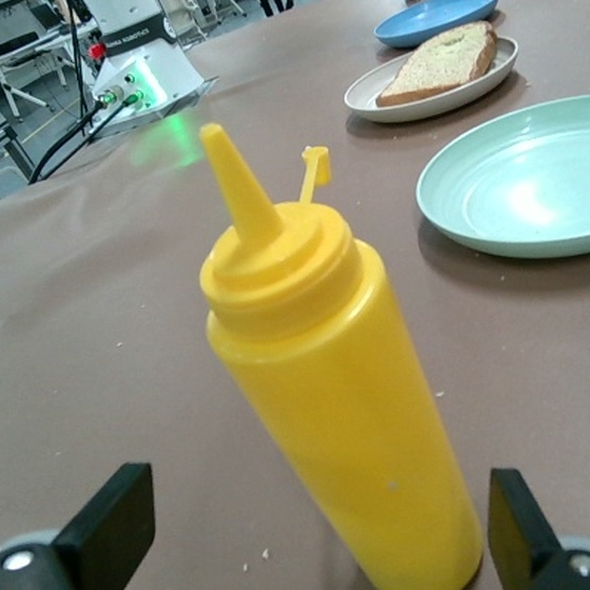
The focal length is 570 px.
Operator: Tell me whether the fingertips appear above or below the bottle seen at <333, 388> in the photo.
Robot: below
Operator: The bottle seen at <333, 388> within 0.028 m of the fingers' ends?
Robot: no
